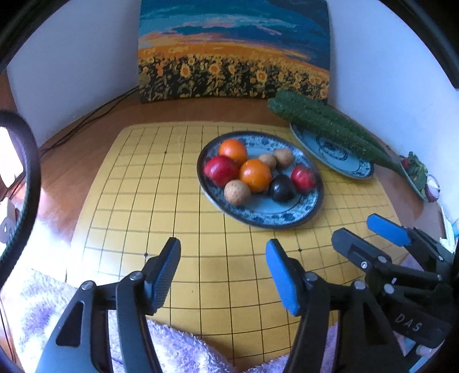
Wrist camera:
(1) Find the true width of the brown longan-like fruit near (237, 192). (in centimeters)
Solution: 2.3 centimeters
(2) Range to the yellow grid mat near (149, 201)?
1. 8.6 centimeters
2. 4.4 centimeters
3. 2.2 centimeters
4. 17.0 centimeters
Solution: 4. 17.0 centimeters
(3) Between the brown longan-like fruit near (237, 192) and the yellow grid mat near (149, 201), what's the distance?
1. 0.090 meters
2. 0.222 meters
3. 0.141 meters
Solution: 1. 0.090 meters
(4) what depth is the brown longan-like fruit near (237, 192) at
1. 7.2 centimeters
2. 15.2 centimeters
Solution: 2. 15.2 centimeters
